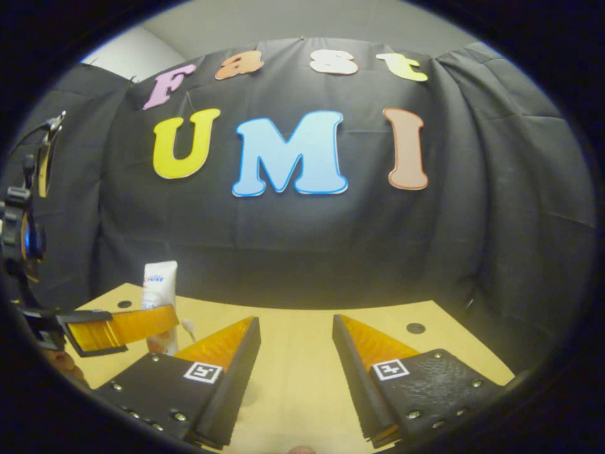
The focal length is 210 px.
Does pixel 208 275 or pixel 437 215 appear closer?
pixel 437 215

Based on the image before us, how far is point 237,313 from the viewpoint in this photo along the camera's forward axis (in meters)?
0.50

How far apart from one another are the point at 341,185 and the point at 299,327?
0.46 m

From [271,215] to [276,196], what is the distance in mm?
67

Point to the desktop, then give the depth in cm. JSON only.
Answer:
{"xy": [295, 353], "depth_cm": 34.8}

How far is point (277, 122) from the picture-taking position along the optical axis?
588 mm

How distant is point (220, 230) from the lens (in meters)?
0.63

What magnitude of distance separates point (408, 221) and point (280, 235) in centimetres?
39.9

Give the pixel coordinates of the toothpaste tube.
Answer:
(160, 280)

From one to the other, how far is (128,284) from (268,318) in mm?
583

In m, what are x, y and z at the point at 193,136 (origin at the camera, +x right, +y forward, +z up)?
(-0.417, 0.624, 0.400)

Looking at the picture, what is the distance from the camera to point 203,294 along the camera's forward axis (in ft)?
2.15

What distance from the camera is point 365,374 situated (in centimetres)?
6.4

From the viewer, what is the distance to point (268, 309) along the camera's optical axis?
53.8 centimetres

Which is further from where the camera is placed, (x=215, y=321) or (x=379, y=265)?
(x=379, y=265)

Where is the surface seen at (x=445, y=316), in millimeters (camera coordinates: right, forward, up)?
(413, 415, -283)

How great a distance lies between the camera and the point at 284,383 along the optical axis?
25.5 centimetres

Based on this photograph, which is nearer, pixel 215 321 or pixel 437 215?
pixel 215 321

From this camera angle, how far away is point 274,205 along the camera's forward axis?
60.4 centimetres
